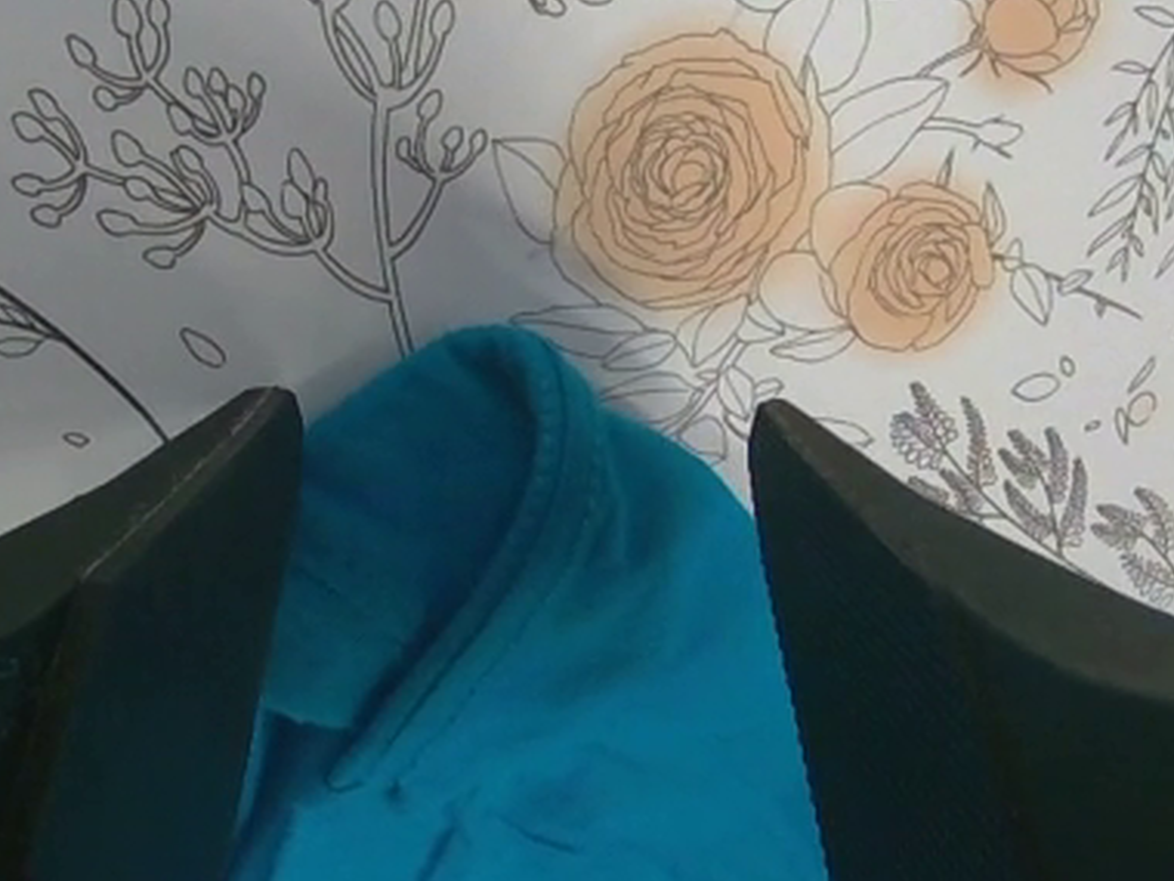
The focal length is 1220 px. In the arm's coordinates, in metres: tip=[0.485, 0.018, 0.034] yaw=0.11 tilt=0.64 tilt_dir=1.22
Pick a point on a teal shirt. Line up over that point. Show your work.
Teal shirt: pixel (520, 761)
Going straight down, the gripper lands at: (497, 397)
Offset right in the picture ≈ 0.004 m
Offset up in the picture ≈ -0.062 m
Picture right, in the arm's axes = (cos(yaw), sin(yaw)) = (cos(0.11), sin(0.11)) = (0.994, 0.110)
Picture up, in the arm's axes = (-sin(yaw), cos(yaw)) = (-0.110, 0.994)
Move = offset right × picture right + offset up × picture up = 0.004 × (0.994, 0.110) + (-0.062) × (-0.110, 0.994) = (0.011, -0.061) m
New position = tip + move = (0.485, 0.018) + (0.011, -0.061) = (0.496, -0.043) m
Length of the move = √(0.011² + (-0.061)²) = 0.062 m
Already lined up (within 0.02 m)? 0.062 ≥ 0.02, so no
